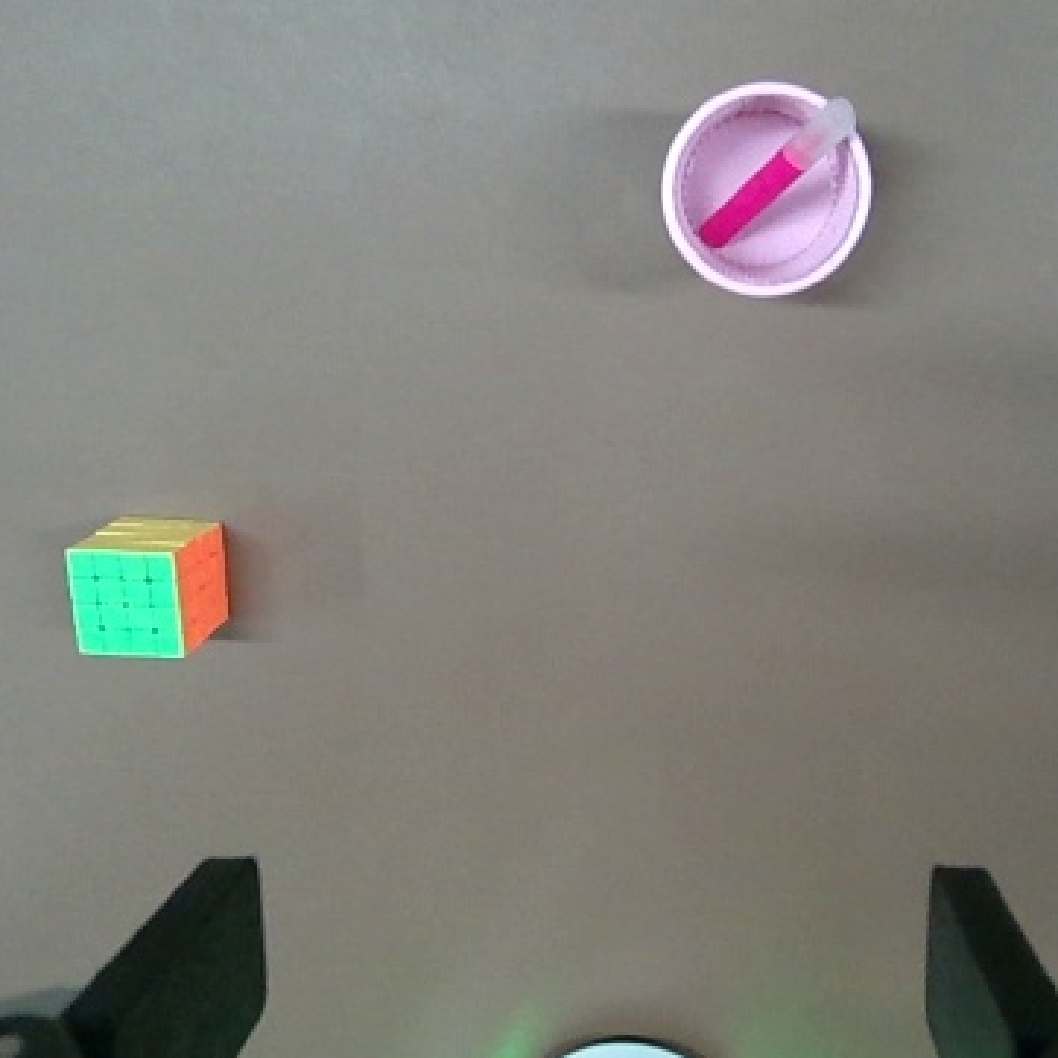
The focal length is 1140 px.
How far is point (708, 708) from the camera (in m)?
0.658
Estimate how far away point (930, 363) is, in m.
0.598
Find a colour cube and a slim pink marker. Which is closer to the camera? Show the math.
Colour cube: pixel (147, 580), depth ≈ 58.8 cm
Slim pink marker: pixel (837, 121), depth ≈ 46.6 cm
Depths: 46.6 < 58.8
Closer to the camera: slim pink marker
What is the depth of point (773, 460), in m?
0.616
